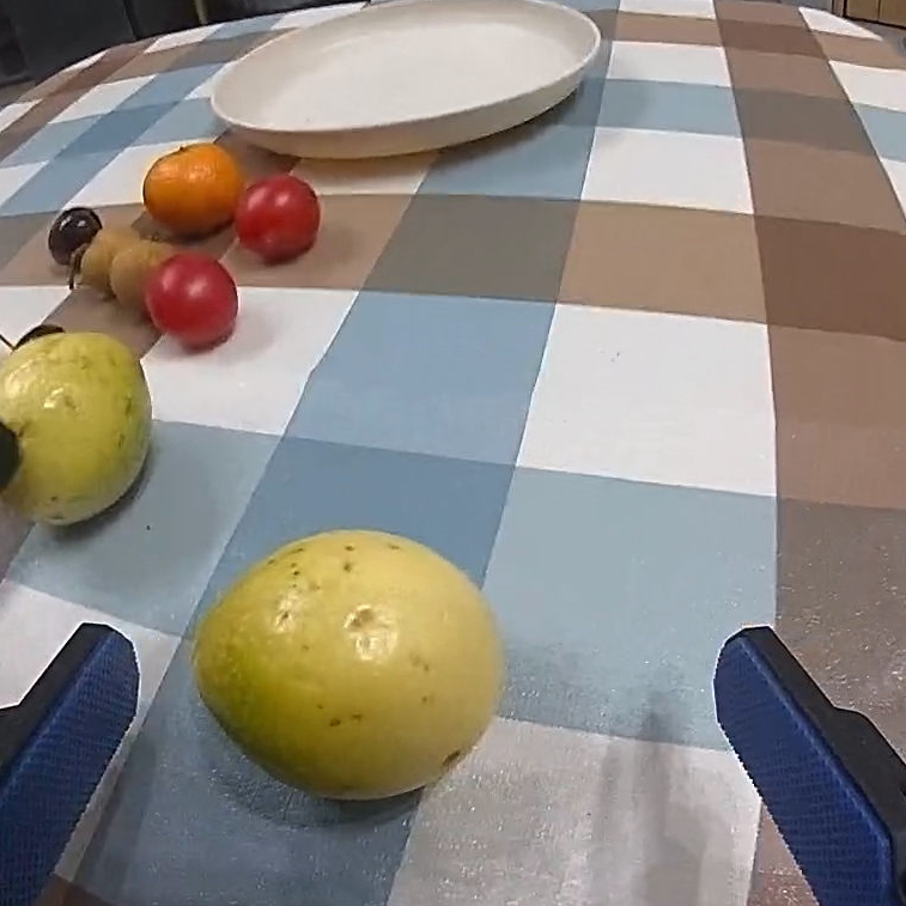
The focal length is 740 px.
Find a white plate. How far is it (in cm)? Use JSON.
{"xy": [426, 73], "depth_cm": 36.0}
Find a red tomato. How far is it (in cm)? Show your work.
Pixel: (280, 213)
Opposite edges: (235, 231), (319, 207)
Size in pixels = sqrt((319 - 235)**2 + (231 - 207)**2) = 87 px
Real size ~ 3.1 cm
Depth = focal length * real size / size in pixels = 740 * 3.1 / 87 = 26.4 cm
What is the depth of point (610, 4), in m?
0.425
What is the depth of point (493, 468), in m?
0.181
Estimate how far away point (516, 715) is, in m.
0.138
